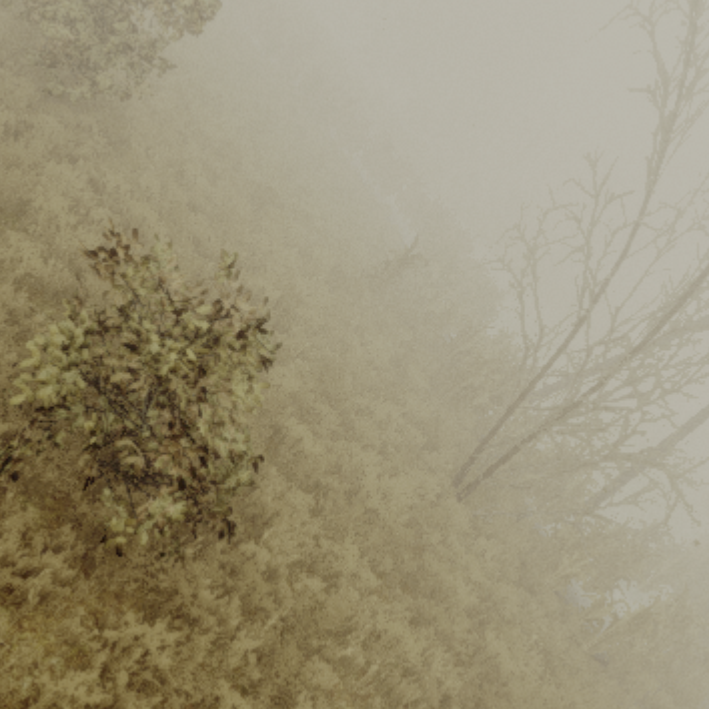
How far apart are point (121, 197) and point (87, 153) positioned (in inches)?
35.6

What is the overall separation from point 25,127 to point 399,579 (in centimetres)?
871

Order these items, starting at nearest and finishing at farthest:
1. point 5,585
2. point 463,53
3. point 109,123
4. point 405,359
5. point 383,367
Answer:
point 5,585 < point 109,123 < point 383,367 < point 405,359 < point 463,53

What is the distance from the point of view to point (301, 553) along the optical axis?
757 centimetres

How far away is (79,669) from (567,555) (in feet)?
29.7

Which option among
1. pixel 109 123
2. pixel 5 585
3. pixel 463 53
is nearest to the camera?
pixel 5 585

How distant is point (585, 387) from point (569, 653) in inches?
1115

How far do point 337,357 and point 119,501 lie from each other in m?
6.74

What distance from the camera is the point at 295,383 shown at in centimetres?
994

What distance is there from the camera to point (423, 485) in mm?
10372

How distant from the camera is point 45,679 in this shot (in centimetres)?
429

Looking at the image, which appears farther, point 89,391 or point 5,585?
point 89,391

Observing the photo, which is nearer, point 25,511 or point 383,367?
point 25,511

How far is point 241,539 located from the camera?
7.11 metres

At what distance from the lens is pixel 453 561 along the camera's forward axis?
33.7ft

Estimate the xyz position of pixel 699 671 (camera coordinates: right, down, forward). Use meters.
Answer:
(7.16, 6.58, 12.82)

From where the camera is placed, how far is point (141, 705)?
4.87 meters

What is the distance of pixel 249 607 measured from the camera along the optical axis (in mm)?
6540

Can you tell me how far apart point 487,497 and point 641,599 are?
7669mm

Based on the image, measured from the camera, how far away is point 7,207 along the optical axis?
837cm

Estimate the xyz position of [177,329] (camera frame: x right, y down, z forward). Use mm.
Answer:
(-1424, -195, 5247)

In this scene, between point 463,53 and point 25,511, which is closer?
point 25,511

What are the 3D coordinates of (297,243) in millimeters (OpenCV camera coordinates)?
(-1275, -2519, 14780)
